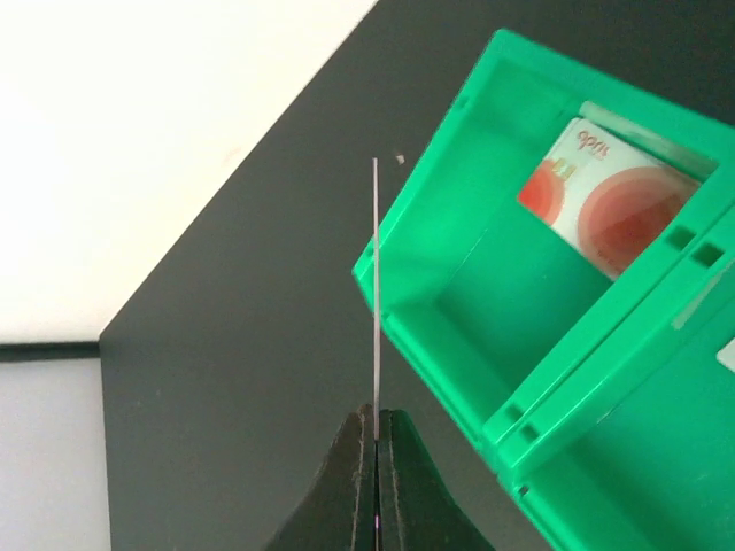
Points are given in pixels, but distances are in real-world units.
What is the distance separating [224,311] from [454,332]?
1.052 feet

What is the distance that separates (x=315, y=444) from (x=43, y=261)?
0.491 m

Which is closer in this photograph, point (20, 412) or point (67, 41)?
point (67, 41)

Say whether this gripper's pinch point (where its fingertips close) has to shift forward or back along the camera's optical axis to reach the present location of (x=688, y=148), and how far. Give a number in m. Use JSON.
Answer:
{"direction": "forward", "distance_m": 0.056}

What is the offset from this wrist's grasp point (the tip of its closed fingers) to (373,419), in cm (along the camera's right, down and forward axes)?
(-0.1, -0.7, -1.3)

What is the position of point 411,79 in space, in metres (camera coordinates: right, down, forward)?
(0.037, -0.149, 0.338)

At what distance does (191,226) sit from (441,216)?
17.70 inches

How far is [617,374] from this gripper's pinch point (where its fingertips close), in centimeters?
11.0

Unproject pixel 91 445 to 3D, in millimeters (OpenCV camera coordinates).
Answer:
(-521, 324, 853)

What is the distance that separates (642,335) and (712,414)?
8.5cm

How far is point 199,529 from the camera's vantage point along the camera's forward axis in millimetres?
534

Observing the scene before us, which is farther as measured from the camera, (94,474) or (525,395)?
(94,474)

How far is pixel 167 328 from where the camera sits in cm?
64.1

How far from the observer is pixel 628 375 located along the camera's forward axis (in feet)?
0.579

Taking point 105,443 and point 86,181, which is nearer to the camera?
point 86,181

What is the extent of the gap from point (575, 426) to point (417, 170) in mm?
141

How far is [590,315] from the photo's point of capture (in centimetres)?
16.4

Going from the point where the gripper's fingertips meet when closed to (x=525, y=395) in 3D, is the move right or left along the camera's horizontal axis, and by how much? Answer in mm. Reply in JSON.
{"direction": "right", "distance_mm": 62}

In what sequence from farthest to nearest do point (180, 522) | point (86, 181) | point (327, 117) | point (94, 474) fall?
1. point (94, 474)
2. point (180, 522)
3. point (86, 181)
4. point (327, 117)

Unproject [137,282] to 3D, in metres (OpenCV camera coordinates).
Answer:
(-0.373, 0.010, 0.739)

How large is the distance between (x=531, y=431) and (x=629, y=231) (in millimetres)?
114

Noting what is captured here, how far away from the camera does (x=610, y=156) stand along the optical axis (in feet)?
0.747

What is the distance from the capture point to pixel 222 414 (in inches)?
20.10

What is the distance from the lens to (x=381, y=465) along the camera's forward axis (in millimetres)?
68

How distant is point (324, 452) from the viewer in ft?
1.243

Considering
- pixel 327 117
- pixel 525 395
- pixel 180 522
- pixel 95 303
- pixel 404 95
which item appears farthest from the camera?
pixel 95 303

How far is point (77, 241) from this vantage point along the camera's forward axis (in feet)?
1.942
